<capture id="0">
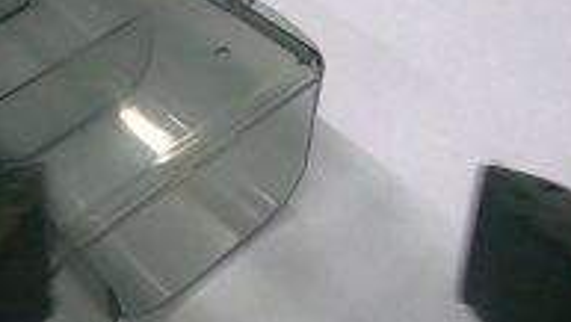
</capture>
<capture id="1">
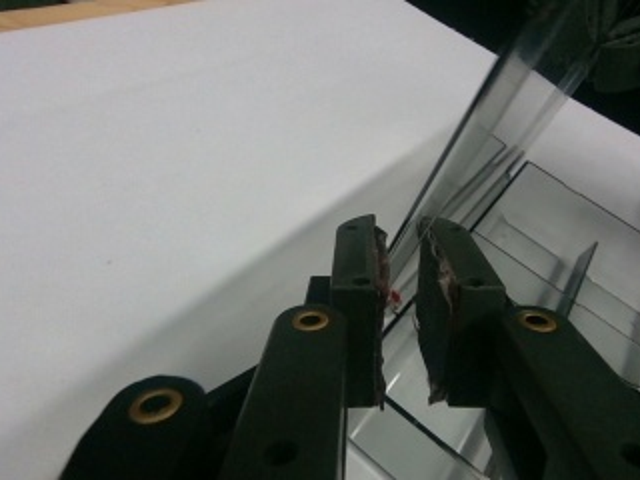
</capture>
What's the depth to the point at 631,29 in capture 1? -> 19 cm
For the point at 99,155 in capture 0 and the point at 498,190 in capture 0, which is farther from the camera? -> The point at 99,155 in capture 0
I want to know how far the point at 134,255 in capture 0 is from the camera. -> 16 cm
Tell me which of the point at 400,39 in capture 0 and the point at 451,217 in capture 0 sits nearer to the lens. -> The point at 451,217 in capture 0
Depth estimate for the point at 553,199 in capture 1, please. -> 25 cm
